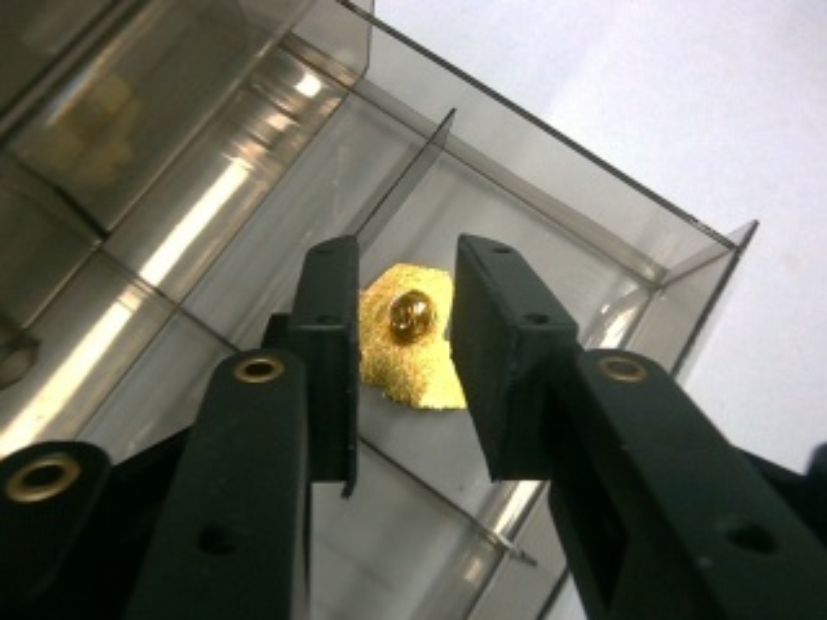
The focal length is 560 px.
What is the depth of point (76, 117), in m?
0.076
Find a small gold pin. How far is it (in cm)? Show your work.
Position in the image: (401, 370)
Edge pixels: (412, 264), (412, 406)
Span in pixels = 406 - 264 = 142 px
Real span ≈ 3.3 cm
Depth = focal length × real span / span in pixels = 560 × 3.3 / 142 = 13.0 cm
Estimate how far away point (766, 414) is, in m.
0.131
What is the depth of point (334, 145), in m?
0.149
